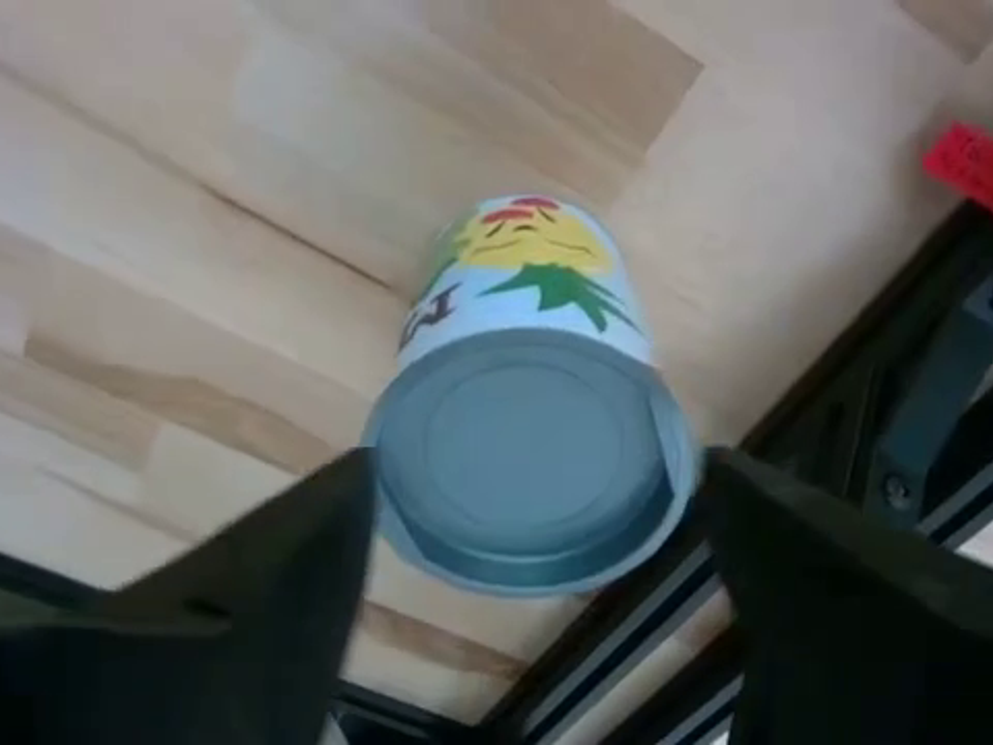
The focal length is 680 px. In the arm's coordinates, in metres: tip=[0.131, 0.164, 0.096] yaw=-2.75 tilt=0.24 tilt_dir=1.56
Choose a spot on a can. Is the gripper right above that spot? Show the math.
Can: pixel (534, 454)
Going straight down, the gripper lands at: (557, 453)
Gap right in the image ~ -0.004 m
Gap up in the image ~ -0.001 m
Image right, in the arm's axes = (cos(yaw), sin(yaw)) = (cos(-2.75), sin(-2.75)) = (-0.924, -0.382)
Image up, in the arm's axes = (-sin(yaw), cos(yaw)) = (0.382, -0.924)
Move = gap right * image right + gap up * image up = -0.004 * (-0.924, -0.382) + (-0.001) * (0.382, -0.924) = (0.003, 0.002) m
Goal = tip + move = (0.131, 0.164) + (0.003, 0.002) = (0.134, 0.166) m
Length of the move = sqrt(0.003**2 + 0.002**2) = 0.004 m
Lined up (within 0.02 m)? 0.004 < 0.02, so yes
